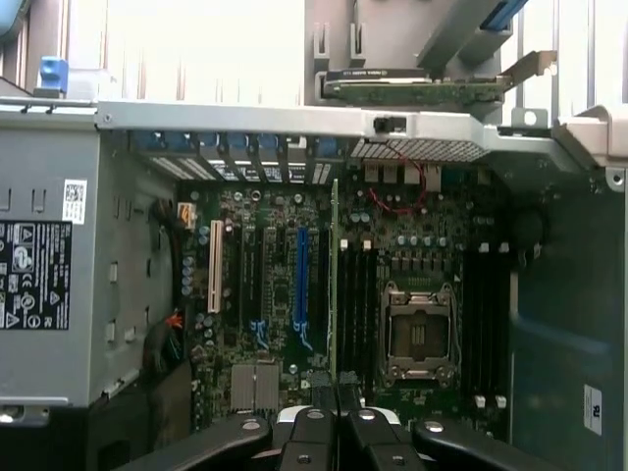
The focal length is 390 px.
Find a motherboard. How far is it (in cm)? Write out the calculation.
Position in the image: (371, 275)
Edges: (181, 293), (507, 300)
Span in pixels = √((507 - 181)² + (300 - 293)²) = 326 px
Real span ≈ 31.9 cm
Depth = focal length × real span / span in pixels = 390 × 31.9 / 326 = 38.2 cm
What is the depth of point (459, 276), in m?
0.382
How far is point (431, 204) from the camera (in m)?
0.383
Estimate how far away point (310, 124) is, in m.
0.229
